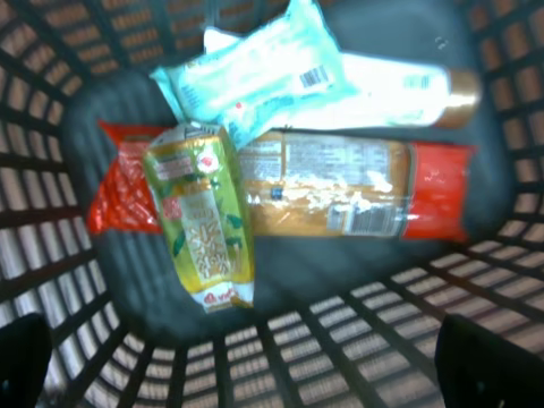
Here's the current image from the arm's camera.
If I tell someone standing where the camera is to look right of the gold cap at x=466, y=92 to find the green packet at x=192, y=166, is that correct advice?
A: no
B: yes
A

From the camera's view, the green packet at x=192, y=166 is not on which side of the gold cap at x=466, y=92: right or left?
A: right
B: left
A

If you crop this photo from the top edge downward, is the gold cap at x=466, y=92 the last of the two to be cut away, compared with the green packet at x=192, y=166?
A: yes
B: no
B

